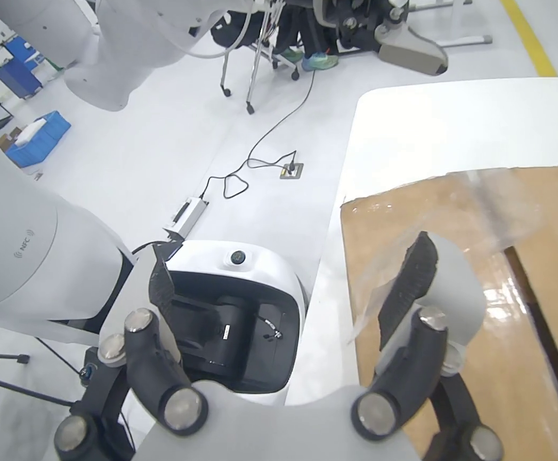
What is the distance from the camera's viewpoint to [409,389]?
0.06 metres

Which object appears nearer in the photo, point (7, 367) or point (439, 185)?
point (439, 185)

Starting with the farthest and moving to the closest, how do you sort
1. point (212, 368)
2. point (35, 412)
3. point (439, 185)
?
point (35, 412) → point (212, 368) → point (439, 185)

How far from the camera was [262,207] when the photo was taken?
1357 millimetres

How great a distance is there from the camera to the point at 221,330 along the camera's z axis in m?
0.79

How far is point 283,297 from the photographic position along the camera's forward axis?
0.76 m

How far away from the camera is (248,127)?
5.921 feet

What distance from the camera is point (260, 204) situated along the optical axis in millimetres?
1368

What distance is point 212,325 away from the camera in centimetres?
79.3

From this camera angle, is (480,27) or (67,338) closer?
(67,338)

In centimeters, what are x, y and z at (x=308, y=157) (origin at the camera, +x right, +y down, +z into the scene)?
(15.2, -40.2, 145.3)

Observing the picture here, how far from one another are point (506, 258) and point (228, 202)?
4.493 ft

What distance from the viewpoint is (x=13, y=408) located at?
1.19 metres

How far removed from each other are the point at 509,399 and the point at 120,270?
619 millimetres

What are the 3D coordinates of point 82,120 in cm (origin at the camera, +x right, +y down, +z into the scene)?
(-227.8, -125.3, 289.4)

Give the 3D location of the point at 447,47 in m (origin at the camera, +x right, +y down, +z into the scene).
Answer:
(1.119, -1.221, 1.624)

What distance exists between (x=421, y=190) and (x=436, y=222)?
3.5 centimetres

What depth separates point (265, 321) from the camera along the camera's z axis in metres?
0.78

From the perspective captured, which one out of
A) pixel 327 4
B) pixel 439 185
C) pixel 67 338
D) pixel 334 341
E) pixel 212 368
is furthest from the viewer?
pixel 212 368

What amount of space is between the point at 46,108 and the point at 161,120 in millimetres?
2804

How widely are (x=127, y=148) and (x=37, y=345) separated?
5.206 feet

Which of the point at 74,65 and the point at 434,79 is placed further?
the point at 434,79

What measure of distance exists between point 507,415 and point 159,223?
167.8cm
